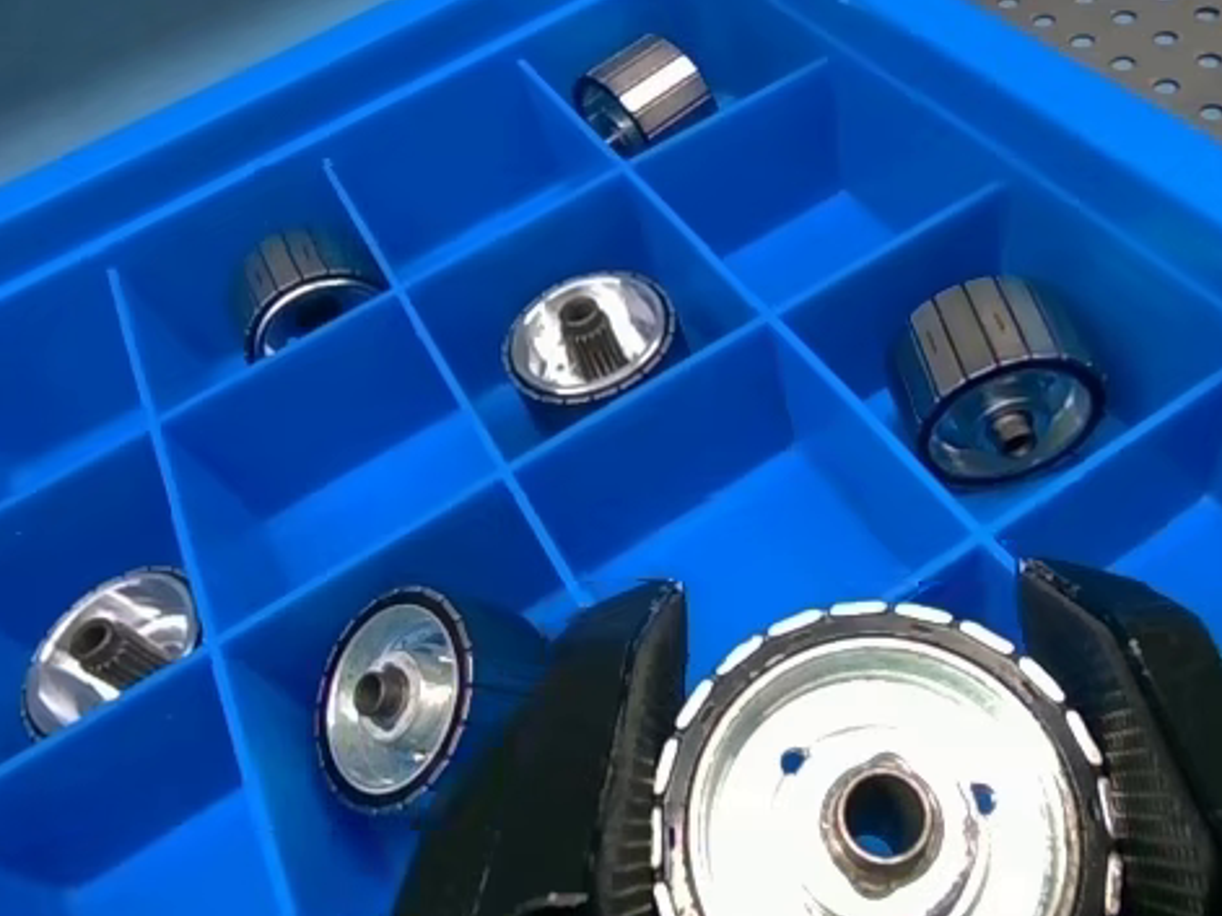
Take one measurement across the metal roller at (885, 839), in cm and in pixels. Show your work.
Real span ≈ 3.6 cm
Edges: (654, 836), (1111, 843)
Span in the image = √((1111 - 654)² + (843 - 836)²) = 457 px
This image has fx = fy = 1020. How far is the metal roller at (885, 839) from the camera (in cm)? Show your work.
Distance from the camera = focal length · real span / span in the image = 1020 · 3.6 / 457 = 8.0 cm
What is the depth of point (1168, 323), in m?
0.163
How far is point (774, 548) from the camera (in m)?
0.187
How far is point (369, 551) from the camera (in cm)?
16.1
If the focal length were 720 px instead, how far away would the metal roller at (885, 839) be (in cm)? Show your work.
Distance from the camera = focal length · real span / span in the image = 720 · 3.6 / 457 = 5.7 cm
